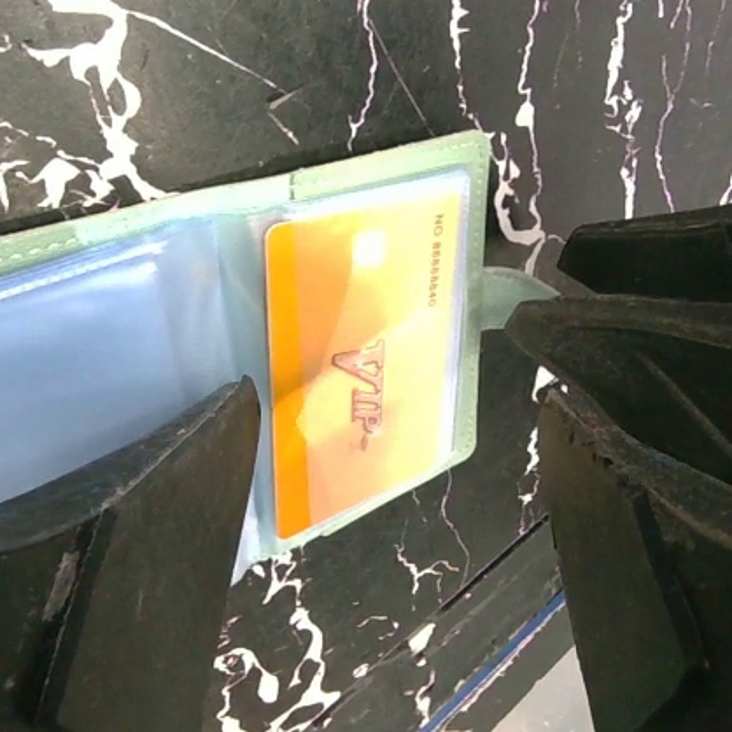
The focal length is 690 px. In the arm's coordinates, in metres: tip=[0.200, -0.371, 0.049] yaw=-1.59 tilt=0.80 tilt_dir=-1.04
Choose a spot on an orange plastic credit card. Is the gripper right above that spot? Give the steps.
Orange plastic credit card: at (363, 316)
Spot straight below the gripper: (333, 362)
Gap right in the image ≈ 0.009 m
Gap up in the image ≈ 0.009 m
Image right, in the arm's axes = (cos(yaw), sin(yaw)) = (cos(-1.59), sin(-1.59)) = (-0.019, -1.000)
Image up, in the arm's axes = (-sin(yaw), cos(yaw)) = (1.000, -0.019)
Move = gap right × image right + gap up × image up = 0.009 × (-0.019, -1.000) + 0.009 × (1.000, -0.019) = (0.009, -0.009) m
Goal = tip + move = (0.200, -0.371) + (0.009, -0.009) = (0.209, -0.380) m
Length of the move = √(0.009² + (-0.009)²) = 0.013 m
Lined up (within 0.02 m)? 0.013 < 0.02, so yes
